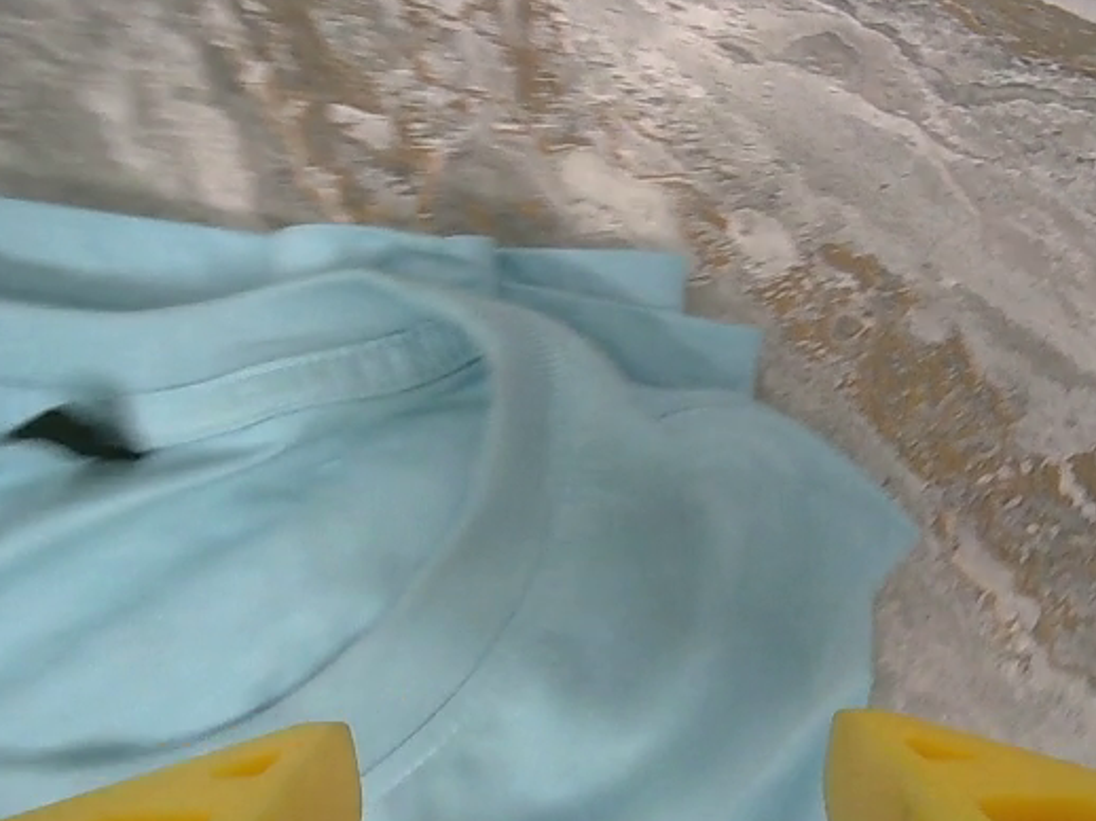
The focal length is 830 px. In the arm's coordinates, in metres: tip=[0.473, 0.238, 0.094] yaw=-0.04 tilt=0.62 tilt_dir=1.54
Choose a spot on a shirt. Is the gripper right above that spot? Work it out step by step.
Shirt: pixel (601, 633)
Going straight down, the gripper lands at: (592, 695)
Gap right in the picture ~ 0.002 m
Gap up in the picture ~ 0.011 m
Picture right, in the arm's axes = (cos(yaw), sin(yaw)) = (cos(-0.04), sin(-0.04)) = (0.999, -0.040)
Picture up, in the arm's axes = (-sin(yaw), cos(yaw)) = (0.040, 0.999)
Move = gap right * picture right + gap up * picture up = 0.002 * (0.999, -0.040) + 0.011 * (0.040, 0.999) = (0.002, 0.011) m
New position = tip + move = (0.473, 0.238) + (0.002, 0.011) = (0.475, 0.249) m
Distance to move = sqrt(0.002**2 + 0.011**2) = 0.011 m
Lined up (within 0.02 m)? 0.011 < 0.02, so yes
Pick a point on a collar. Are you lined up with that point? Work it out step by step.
Collar: pixel (413, 369)
Going straight down, the gripper lands at: (592, 695)
Gap right in the picture ~ -0.033 m
Gap up in the picture ~ 0.062 m
Picture right, in the arm's axes = (cos(yaw), sin(yaw)) = (cos(-0.04), sin(-0.04)) = (0.999, -0.040)
Picture up, in the arm's axes = (-sin(yaw), cos(yaw)) = (0.040, 0.999)
Move = gap right * picture right + gap up * picture up = -0.033 * (0.999, -0.040) + 0.062 * (0.040, 0.999) = (-0.030, 0.063) m
New position = tip + move = (0.473, 0.238) + (-0.030, 0.063) = (0.443, 0.301) m
Distance to move = sqrt((-0.030)**2 + 0.063**2) = 0.070 m
Lined up (within 0.02 m)? 0.070 >= 0.02, so no
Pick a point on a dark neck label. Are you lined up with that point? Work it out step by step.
Dark neck label: pixel (72, 432)
Going straight down, the gripper lands at: (592, 695)
Gap right in the picture ~ -0.102 m
Gap up in the picture ~ 0.051 m
Picture right, in the arm's axes = (cos(yaw), sin(yaw)) = (cos(-0.04), sin(-0.04)) = (0.999, -0.040)
Picture up, in the arm's axes = (-sin(yaw), cos(yaw)) = (0.040, 0.999)
Move = gap right * picture right + gap up * picture up = -0.102 * (0.999, -0.040) + 0.051 * (0.040, 0.999) = (-0.100, 0.055) m
New position = tip + move = (0.473, 0.238) + (-0.100, 0.055) = (0.373, 0.293) m
Distance to move = sqrt((-0.100)**2 + 0.055**2) = 0.114 m
Lined up (within 0.02 m)? 0.114 >= 0.02, so no
